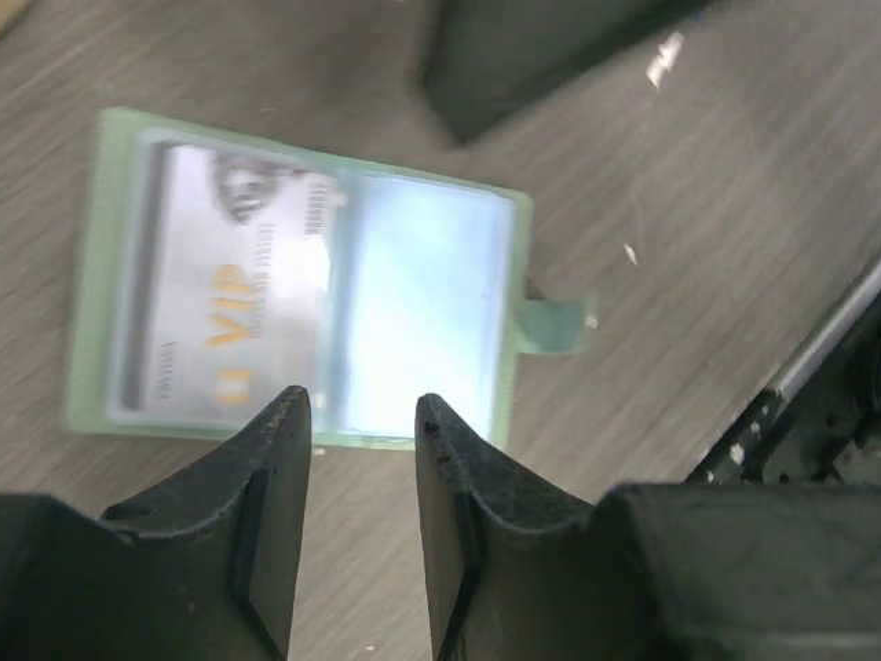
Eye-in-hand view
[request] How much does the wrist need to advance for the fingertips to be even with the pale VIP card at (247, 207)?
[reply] 7.5 centimeters
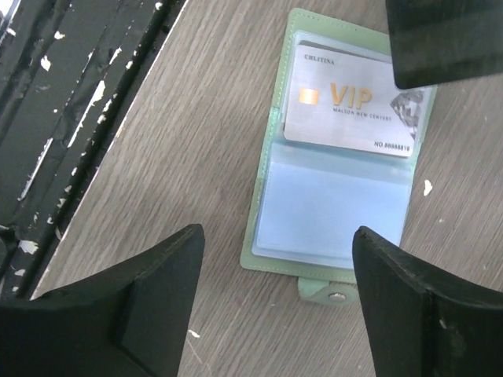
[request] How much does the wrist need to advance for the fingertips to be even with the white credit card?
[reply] 9.2 centimeters
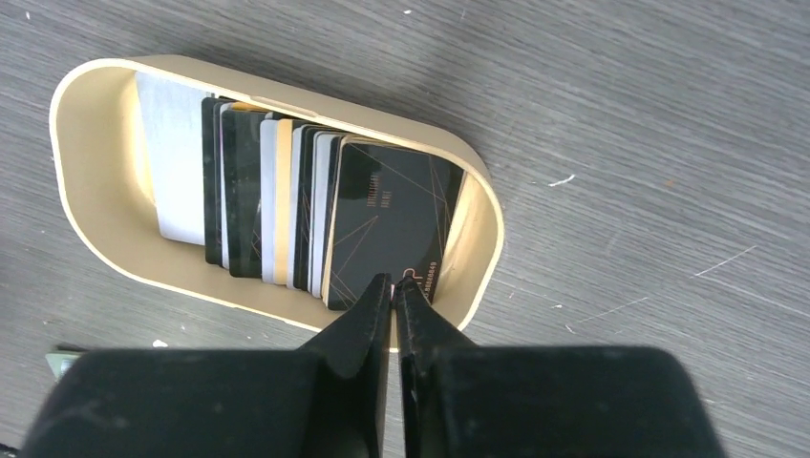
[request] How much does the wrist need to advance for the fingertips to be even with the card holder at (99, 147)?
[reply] 6.8 centimeters
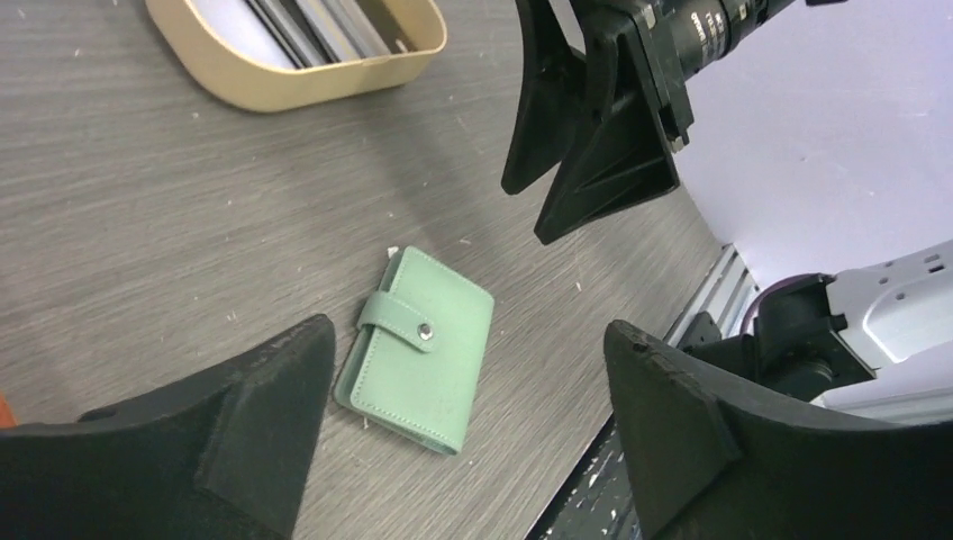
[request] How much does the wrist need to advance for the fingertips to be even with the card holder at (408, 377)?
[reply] 4.2 centimeters
